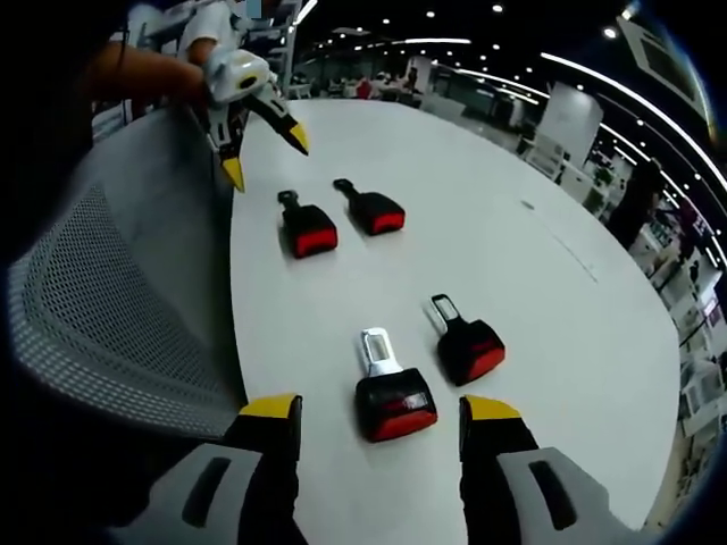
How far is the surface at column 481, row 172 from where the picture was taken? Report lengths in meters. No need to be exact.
It's roughly 0.58 meters from the lens.
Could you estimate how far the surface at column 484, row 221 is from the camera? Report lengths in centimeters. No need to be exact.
It's 38 centimeters away.
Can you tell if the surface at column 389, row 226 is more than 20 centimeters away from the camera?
yep
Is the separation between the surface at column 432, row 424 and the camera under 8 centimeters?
nope
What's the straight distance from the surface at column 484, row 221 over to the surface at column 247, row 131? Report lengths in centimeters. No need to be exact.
Estimated: 78 centimeters.
